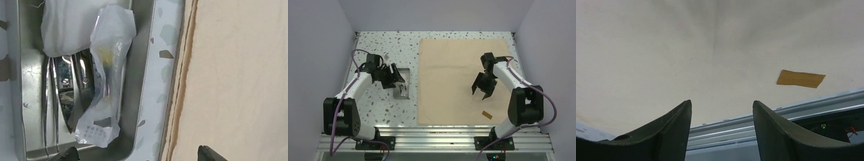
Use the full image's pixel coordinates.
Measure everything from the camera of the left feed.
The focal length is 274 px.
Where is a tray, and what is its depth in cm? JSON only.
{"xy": [147, 40], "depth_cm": 19.7}
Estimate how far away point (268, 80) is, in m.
0.362
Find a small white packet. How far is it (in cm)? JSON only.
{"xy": [103, 74], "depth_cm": 19.3}
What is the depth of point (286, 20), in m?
0.330
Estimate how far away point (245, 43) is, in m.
0.300
